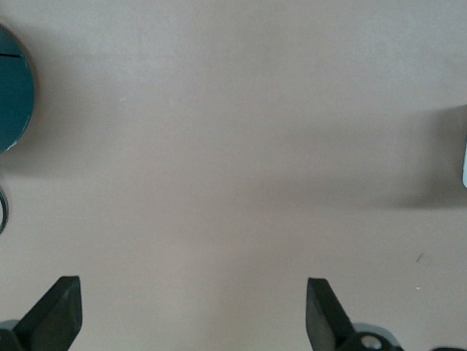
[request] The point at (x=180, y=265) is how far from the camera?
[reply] 26.4 inches.
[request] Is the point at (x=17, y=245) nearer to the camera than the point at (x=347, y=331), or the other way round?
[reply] The point at (x=347, y=331).
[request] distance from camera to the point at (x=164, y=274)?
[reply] 26.6 inches.
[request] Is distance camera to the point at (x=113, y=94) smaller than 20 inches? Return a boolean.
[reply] False
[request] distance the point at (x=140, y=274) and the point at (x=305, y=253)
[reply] 11.4 inches.
